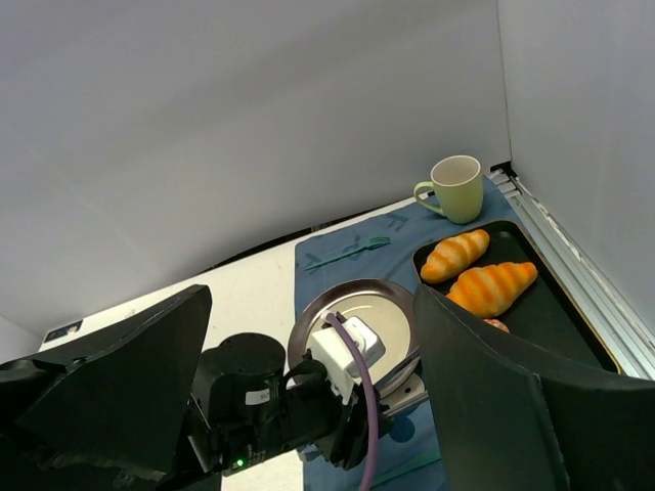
Query: Need to know the nearer one: the mug at x=457, y=188 or the spot at pixel x=607, y=362. Use a full sentence.
Result: Depth-wise, of the mug at x=457, y=188 and the spot at pixel x=607, y=362, the nearer is the spot at pixel x=607, y=362.
Query: is the spot at pixel x=602, y=31 behind the spot at pixel x=248, y=278 depth-wise
Write 1 for yes and 0 for no.
Result: 0
Query: Estimate the distance between the camera and the spot at pixel x=101, y=113. Roughly is fine. Use a full sentence.
Result: The camera sees the spot at pixel x=101, y=113 at a depth of 676 millimetres.
Query: Assess if the spot at pixel x=22, y=105 is at a larger distance from the camera than the spot at pixel x=227, y=353. Write 1 for yes and 0 for no.
Result: 1
Query: Tell me the distance between the camera and the spot at pixel x=23, y=172. Roughly is fine. Use a full sentence.
Result: From the lens, the spot at pixel x=23, y=172 is about 732 millimetres away.
